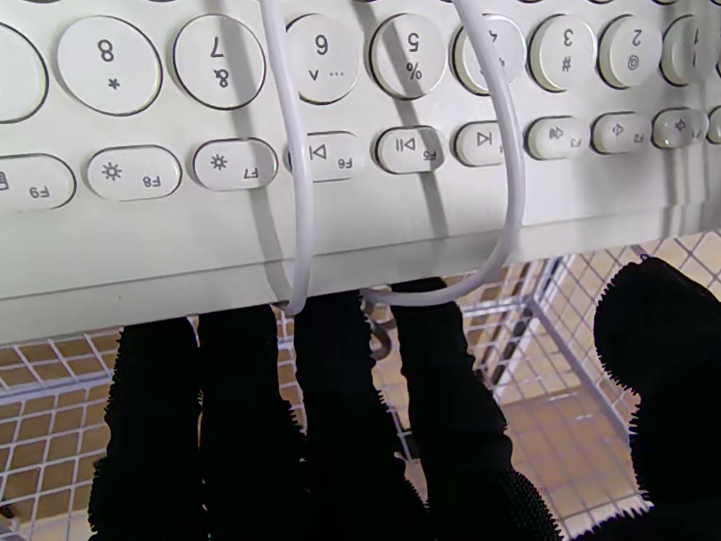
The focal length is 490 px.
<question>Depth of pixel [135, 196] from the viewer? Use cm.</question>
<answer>8.4 centimeters</answer>
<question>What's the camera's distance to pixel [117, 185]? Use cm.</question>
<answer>8.3 centimeters</answer>
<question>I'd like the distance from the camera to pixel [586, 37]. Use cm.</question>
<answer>8.4 centimeters</answer>
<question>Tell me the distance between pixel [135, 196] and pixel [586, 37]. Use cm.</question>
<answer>8.2 centimeters</answer>
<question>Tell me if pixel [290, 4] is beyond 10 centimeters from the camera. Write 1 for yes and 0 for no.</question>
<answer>0</answer>
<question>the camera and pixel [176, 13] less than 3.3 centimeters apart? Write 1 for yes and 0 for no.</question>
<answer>0</answer>
